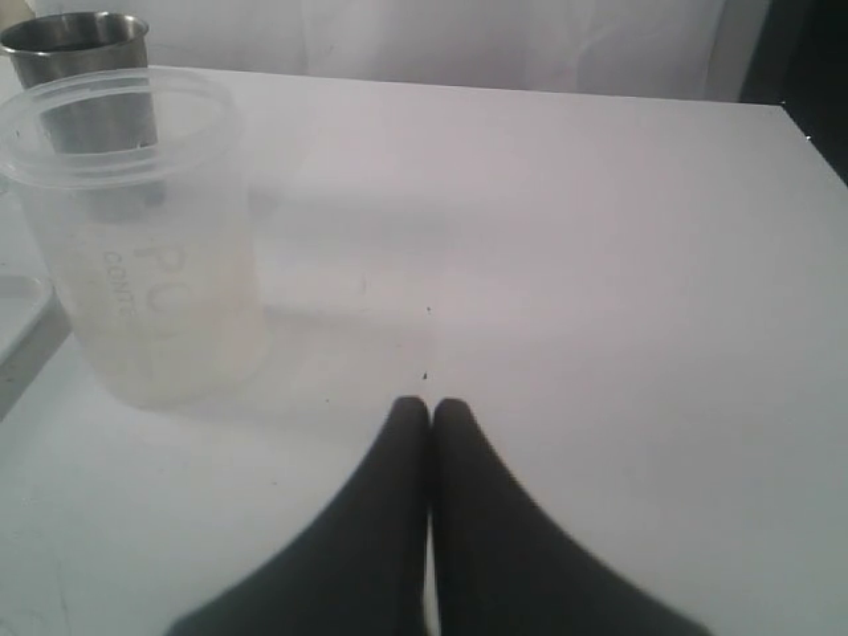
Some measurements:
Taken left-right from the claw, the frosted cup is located 110 mm to the left.
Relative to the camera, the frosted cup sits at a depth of 264 mm.
